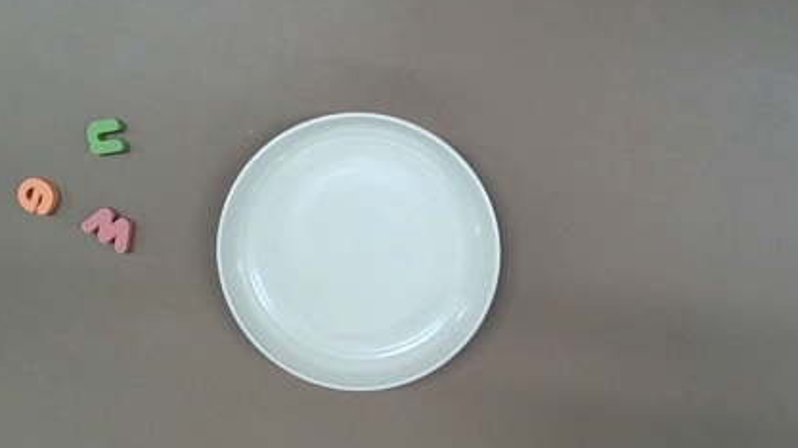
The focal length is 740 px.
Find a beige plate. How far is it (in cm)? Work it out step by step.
Position in the image: (358, 253)
Endpoints: (217, 251), (502, 251)
Span in the image = 502 − 217 = 285 px
Real span ≈ 20.1 cm
Depth = focal length × real span ÷ span in the image = 740 × 20.1 ÷ 285 = 52.2 cm
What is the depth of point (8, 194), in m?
0.538
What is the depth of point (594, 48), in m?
0.519
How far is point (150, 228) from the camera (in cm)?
54.2
